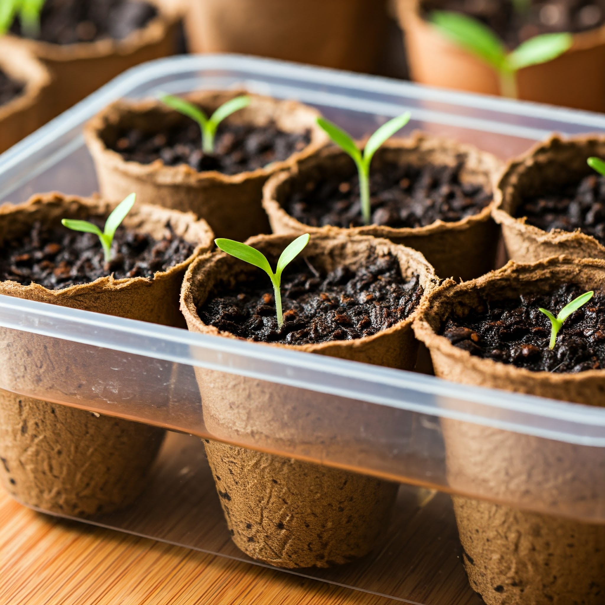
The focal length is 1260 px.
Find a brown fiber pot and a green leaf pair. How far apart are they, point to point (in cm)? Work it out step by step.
Brown fiber pot: at (278, 418), depth: about 28.7 cm
Green leaf pair: at (497, 49), depth: about 45.1 cm
Offset across the image: about 13.9 cm
Depth offset = 45.1 - 28.7 = 16.4 cm
Distance = sqrt(offset across the image^2 + depth offset^2) = sqrt(13.9^2 + 16.4^2) = 21.5 cm
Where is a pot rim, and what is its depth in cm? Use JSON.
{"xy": [286, 239], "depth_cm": 33.9}
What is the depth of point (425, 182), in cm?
38.7
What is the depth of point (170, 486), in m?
0.337
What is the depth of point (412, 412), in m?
0.275
